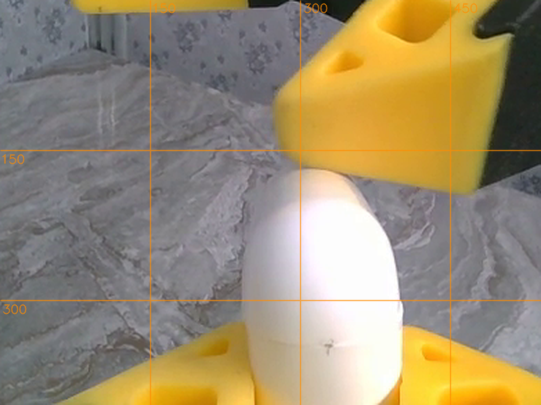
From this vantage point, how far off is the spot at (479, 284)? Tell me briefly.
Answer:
I'd estimate 502 mm.
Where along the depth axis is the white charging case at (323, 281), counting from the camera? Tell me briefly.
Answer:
Close to 63 mm.
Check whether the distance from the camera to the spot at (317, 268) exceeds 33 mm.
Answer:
Yep
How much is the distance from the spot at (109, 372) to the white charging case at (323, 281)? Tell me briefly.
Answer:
358 mm or so.
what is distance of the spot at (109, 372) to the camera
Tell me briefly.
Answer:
I'd estimate 385 mm.
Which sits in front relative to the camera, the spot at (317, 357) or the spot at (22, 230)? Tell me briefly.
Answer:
The closer one is the spot at (317, 357).
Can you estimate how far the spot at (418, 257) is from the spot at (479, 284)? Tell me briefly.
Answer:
approx 60 mm
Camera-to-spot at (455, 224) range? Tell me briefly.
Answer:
Approximately 571 mm.
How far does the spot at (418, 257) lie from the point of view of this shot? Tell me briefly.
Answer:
The camera is 522 mm from the spot at (418, 257).
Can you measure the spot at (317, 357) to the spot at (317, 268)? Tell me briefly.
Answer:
Roughly 10 mm.
